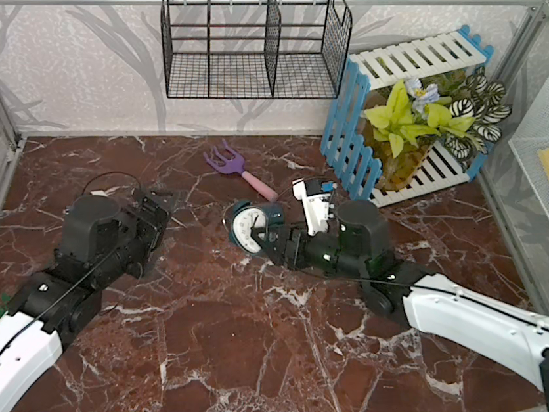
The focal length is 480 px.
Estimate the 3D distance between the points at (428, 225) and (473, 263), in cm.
11.6
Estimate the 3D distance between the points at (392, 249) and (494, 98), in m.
0.450
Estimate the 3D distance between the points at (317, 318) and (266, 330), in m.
0.101
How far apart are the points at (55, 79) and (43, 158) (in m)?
0.194
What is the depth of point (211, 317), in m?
0.932
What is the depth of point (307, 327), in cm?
91.5
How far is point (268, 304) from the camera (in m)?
0.942
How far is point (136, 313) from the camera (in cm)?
93.1
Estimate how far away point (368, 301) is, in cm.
65.2
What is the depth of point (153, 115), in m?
1.230
